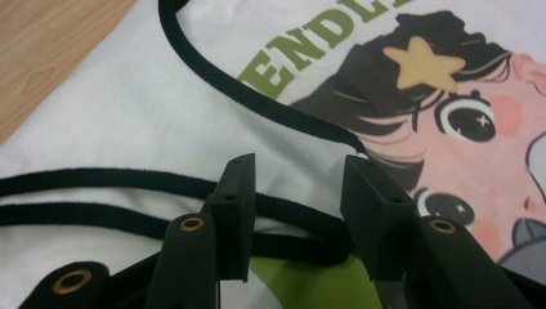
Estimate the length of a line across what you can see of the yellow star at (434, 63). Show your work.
Actual size ≈ 3.3 cm
Edge pixels: (395, 62), (463, 64)
Apparent size = √((463 - 395)² + (64 - 62)²) = 68 px
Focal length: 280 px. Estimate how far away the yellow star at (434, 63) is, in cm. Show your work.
Distance = focal length × actual size / apparent size = 280 × 3.3 / 68 = 13.6 cm
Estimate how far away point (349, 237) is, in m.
0.103
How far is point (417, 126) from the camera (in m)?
0.125
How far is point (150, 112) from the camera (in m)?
0.137
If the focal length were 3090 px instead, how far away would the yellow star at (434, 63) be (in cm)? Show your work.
Distance = focal length × actual size / apparent size = 3090 × 3.3 / 68 = 150.0 cm
